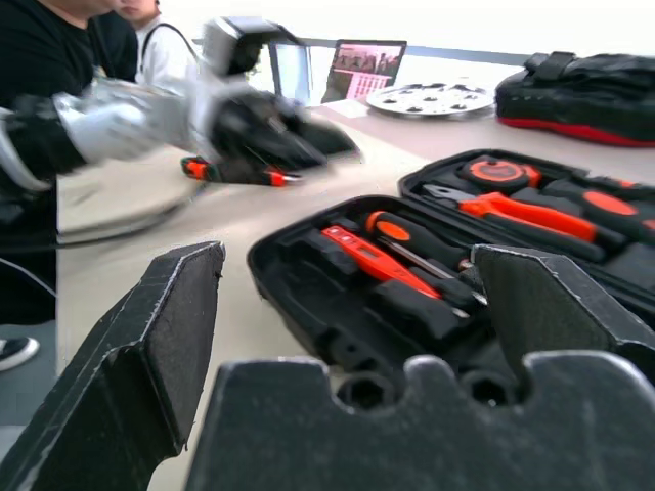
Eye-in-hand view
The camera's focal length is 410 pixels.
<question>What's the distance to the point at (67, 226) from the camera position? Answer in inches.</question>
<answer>15.4 inches</answer>
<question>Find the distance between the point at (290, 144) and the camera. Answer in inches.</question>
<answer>10.7 inches</answer>
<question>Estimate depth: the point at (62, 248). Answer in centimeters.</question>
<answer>35.8 centimeters</answer>
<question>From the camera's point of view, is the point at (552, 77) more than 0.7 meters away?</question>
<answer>No</answer>
